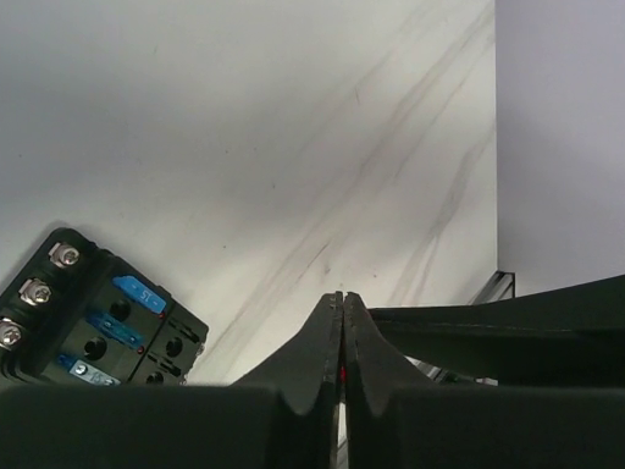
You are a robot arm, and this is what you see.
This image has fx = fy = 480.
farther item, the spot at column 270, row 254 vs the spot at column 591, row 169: the spot at column 591, row 169
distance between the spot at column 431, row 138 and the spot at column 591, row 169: 285 millimetres
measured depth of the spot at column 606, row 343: 138 millimetres
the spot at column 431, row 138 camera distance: 440 millimetres
